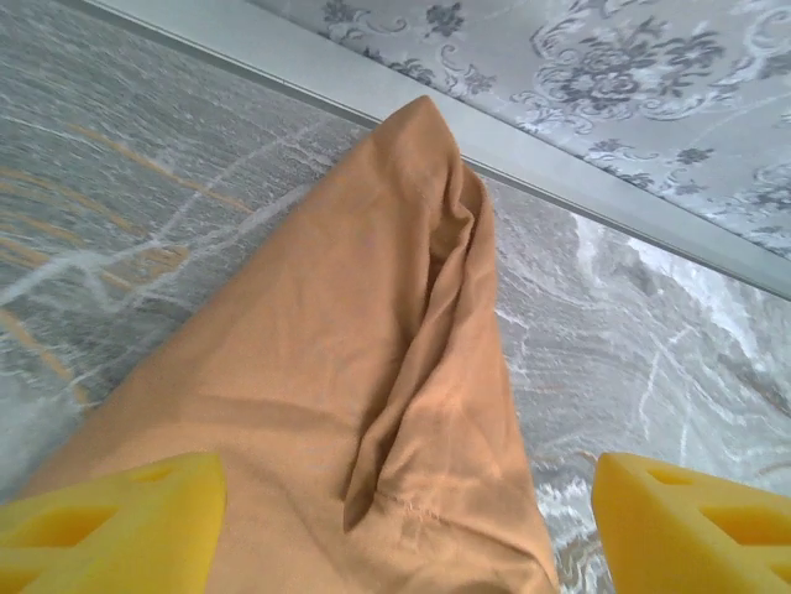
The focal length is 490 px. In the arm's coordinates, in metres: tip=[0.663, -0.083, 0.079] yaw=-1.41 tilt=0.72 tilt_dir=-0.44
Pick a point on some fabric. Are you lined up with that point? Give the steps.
Fabric: pixel (341, 376)
Spot straight below the gripper: (335, 444)
Gap right in the picture ≈ 0.001 m
Gap up in the picture ≈ 0.019 m
Picture right, in the arm's axes = (cos(yaw), sin(yaw)) = (cos(-1.41), sin(-1.41)) = (0.160, -0.987)
Picture up, in the arm's axes = (-sin(yaw), cos(yaw)) = (0.987, 0.160)
Move = gap right · picture right + gap up · picture up = 0.001 · (0.160, -0.987) + 0.019 · (0.987, 0.160) = (0.019, 0.002) m
Goal = tip + move = (0.663, -0.083) + (0.019, 0.002) = (0.682, -0.081) m
Length of the move = √(0.019² + 0.002²) = 0.019 m
Lined up (within 0.02 m)? 0.019 < 0.02, so yes
